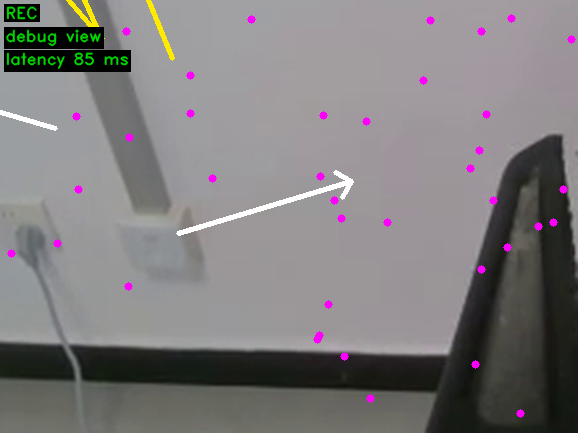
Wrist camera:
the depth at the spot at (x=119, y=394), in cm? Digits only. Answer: 111.6
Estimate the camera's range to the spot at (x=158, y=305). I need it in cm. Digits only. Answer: 103.6
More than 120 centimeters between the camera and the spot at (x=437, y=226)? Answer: No
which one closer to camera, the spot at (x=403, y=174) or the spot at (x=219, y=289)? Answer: spot at (x=403, y=174)
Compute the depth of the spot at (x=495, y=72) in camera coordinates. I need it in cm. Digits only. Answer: 74.9
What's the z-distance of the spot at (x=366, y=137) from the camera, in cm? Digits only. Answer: 82.5
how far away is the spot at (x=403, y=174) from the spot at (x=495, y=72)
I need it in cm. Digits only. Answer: 14.8
